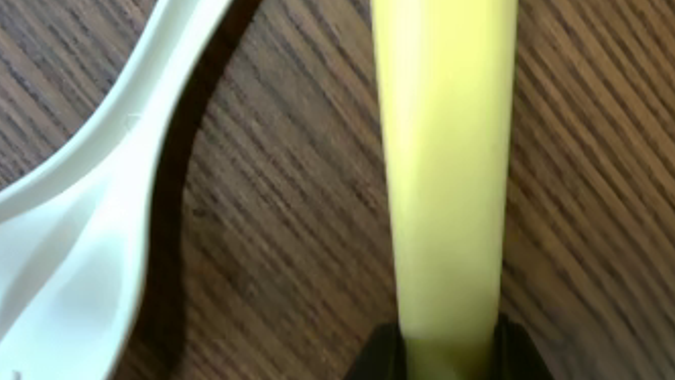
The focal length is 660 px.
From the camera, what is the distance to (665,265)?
0.098 m

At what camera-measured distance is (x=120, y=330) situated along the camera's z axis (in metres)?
0.101

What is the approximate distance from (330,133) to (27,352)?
0.169 ft

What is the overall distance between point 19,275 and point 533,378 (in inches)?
2.75

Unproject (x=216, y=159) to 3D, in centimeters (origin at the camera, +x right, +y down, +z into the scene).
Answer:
(-1.7, -0.5, 9.9)

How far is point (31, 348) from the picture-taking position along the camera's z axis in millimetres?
103

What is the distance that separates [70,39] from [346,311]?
55 mm

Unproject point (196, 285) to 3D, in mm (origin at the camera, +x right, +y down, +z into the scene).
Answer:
(-20, 13, 102)

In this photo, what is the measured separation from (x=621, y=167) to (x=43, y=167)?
8.3 centimetres

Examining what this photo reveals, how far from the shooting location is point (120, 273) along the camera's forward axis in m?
0.099

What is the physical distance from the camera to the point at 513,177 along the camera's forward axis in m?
0.098

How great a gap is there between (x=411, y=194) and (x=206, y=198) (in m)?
0.031

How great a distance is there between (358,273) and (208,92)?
34mm

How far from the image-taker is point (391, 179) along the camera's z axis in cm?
9.1

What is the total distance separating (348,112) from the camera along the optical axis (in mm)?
97

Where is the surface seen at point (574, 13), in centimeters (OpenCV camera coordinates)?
(3.6, -2.7, 9.4)

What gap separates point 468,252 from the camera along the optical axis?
0.088 m

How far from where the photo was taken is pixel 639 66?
94mm
